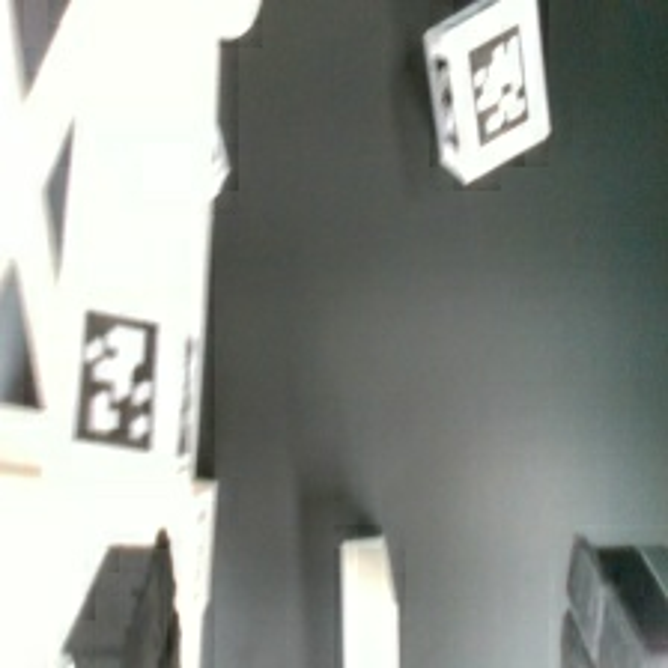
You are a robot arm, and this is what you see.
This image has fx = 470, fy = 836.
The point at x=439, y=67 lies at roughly 7 inches from the camera.
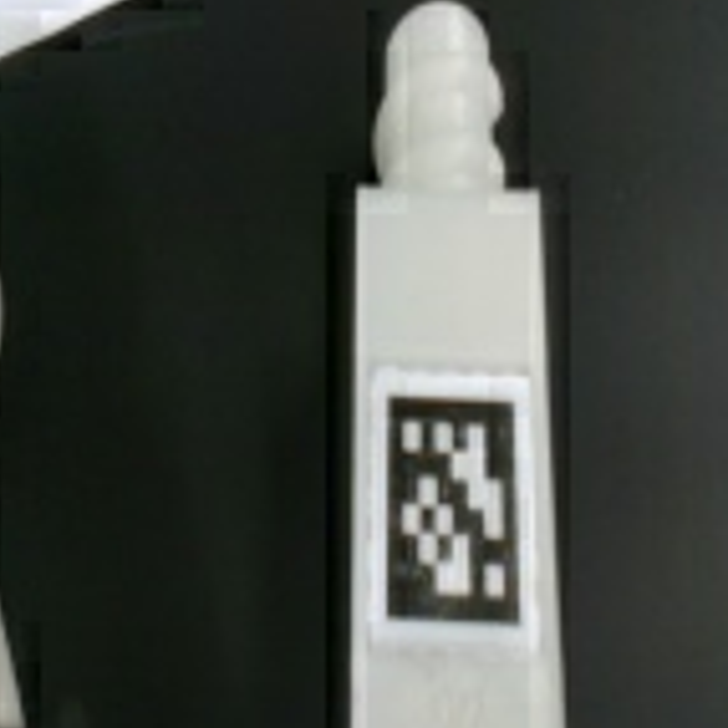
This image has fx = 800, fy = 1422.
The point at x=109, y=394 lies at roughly 6 inches from the camera.
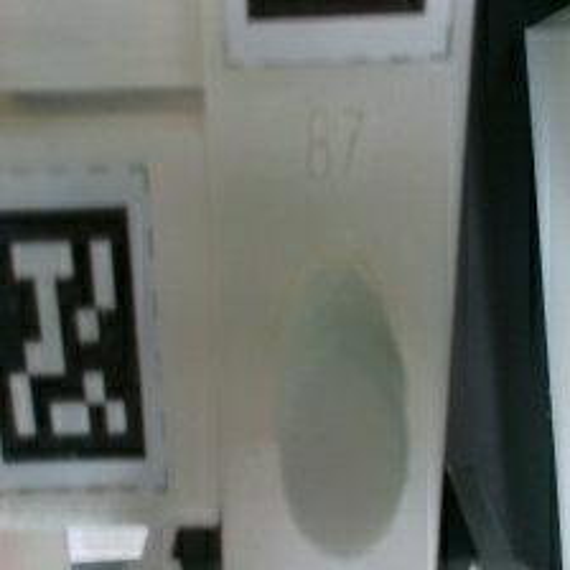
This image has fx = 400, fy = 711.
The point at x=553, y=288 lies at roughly 6 inches from the camera.
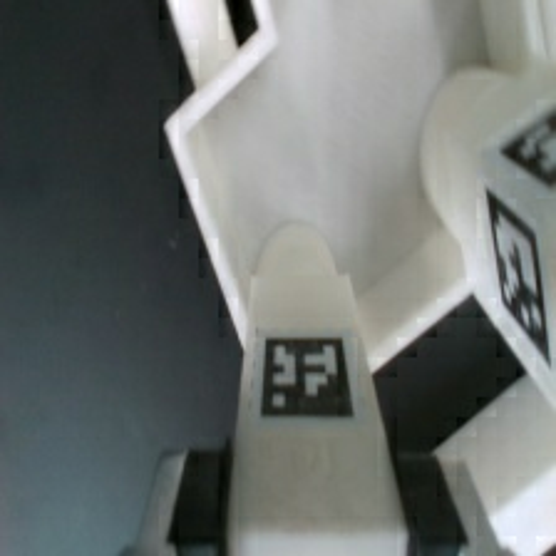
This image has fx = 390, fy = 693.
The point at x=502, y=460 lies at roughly 6 inches from the camera.
